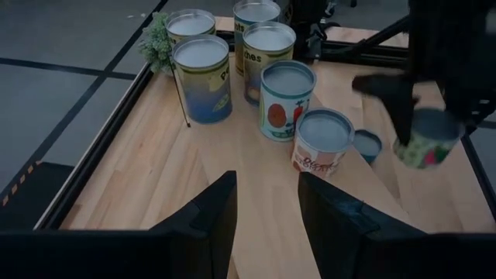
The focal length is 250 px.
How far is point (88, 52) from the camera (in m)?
2.296
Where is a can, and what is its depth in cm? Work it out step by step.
Location: (200, 53)
Endpoints: (199, 35), (204, 122)
Apparent size = √((204 - 199)² + (122 - 35)²) = 87 px
Real size ≈ 11.3 cm
Distance from the camera = focal length × real size / apparent size = 250 × 11.3 / 87 = 32.5 cm
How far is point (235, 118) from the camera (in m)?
0.365
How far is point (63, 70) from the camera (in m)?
2.133
